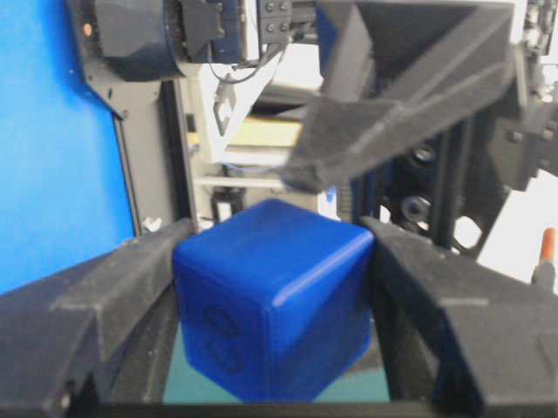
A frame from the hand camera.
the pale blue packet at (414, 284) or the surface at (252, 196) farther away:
not visible
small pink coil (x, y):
can't see any small pink coil
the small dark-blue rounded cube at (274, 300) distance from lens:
11.5 centimeters
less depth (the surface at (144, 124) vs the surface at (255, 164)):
the surface at (144, 124)
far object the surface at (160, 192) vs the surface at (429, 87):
the surface at (160, 192)
